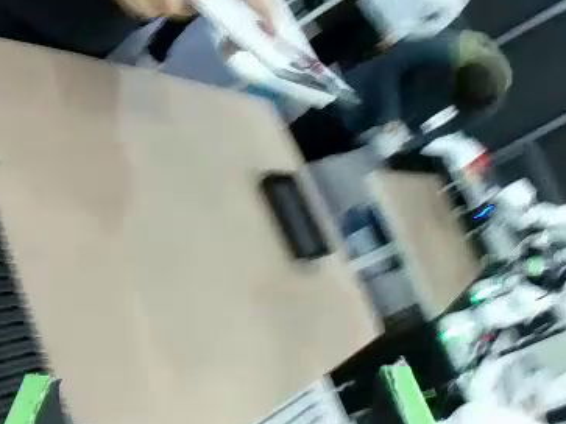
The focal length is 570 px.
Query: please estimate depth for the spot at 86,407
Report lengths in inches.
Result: 20.9
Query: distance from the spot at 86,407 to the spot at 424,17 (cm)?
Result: 300.0
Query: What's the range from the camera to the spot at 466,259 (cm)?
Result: 279.5
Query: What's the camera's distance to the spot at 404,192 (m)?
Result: 2.340
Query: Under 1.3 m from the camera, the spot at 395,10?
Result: no
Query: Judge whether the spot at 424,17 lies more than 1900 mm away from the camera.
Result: yes
